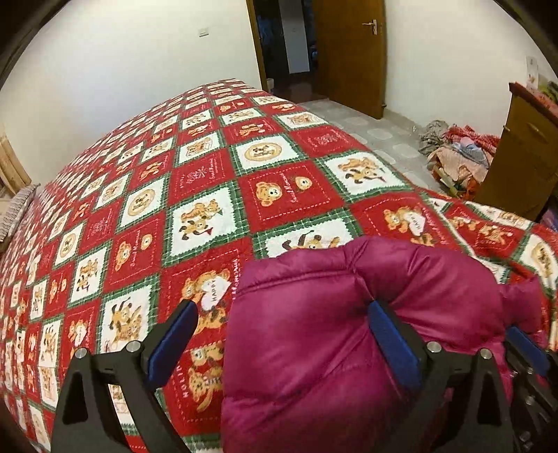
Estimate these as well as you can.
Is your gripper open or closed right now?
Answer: Open, jaws spread apart
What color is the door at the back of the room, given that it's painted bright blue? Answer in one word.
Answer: Brown
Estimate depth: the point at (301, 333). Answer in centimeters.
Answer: Close to 10.0 cm.
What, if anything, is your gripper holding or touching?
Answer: The gripper isn't clearly holding anything, though its jaws are right by the puffy magenta fabric and may be touching it.
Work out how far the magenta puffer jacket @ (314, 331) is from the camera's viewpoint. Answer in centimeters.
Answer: 10.1 cm from the camera.
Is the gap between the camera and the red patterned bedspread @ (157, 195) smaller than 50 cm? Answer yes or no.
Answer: yes
